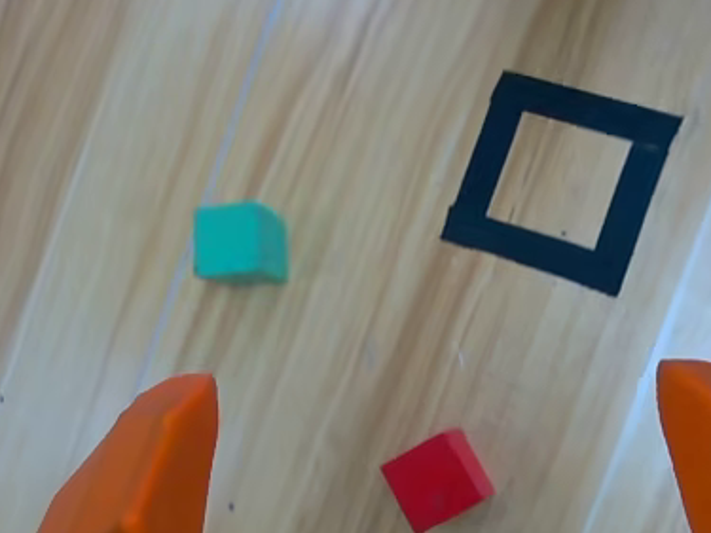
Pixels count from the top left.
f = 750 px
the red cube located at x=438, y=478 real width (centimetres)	4.5
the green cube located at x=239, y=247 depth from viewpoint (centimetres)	41.6
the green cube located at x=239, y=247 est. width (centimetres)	5.2
